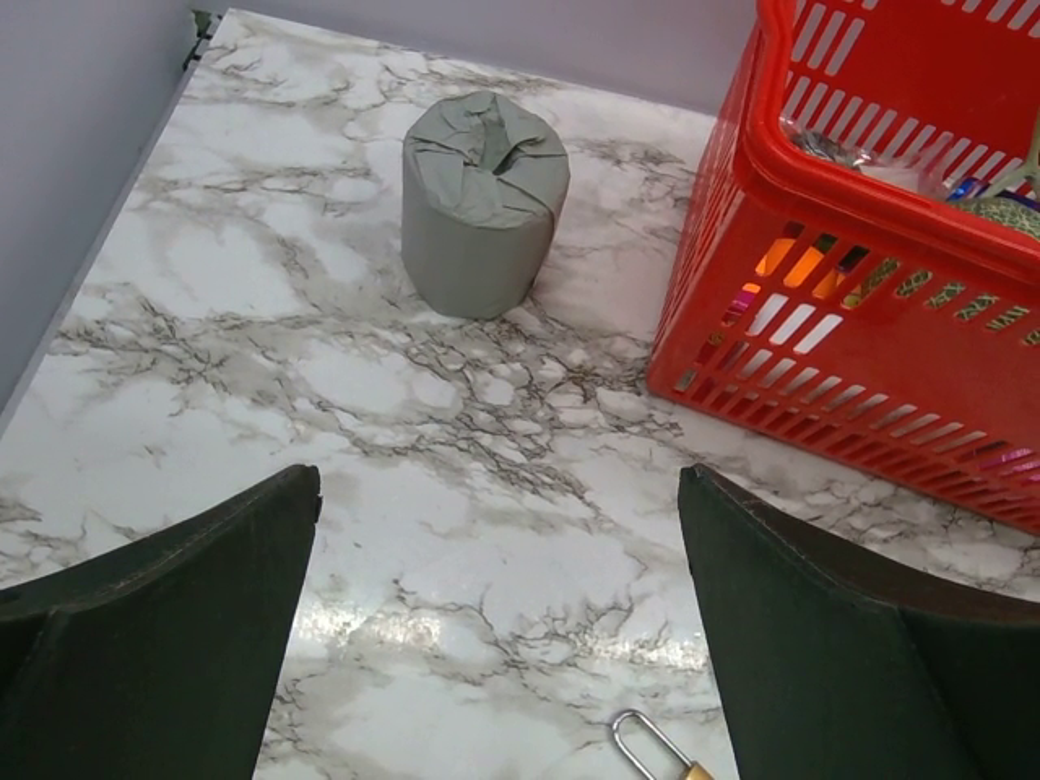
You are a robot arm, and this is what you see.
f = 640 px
Does the red basket at column 907, row 382 appear somewhere other than right of the photo's centre?
Answer:
no
A scanner reads this picture one horizontal line at a time, beginning with the top line. Which of the grey roll or the marble does it reach first?
Answer:
the grey roll
If the red basket at column 907, row 382 were knocked straight sideways toward the closer of the photo's left and right edges, which edge would it head for, right or left?
Answer:
right
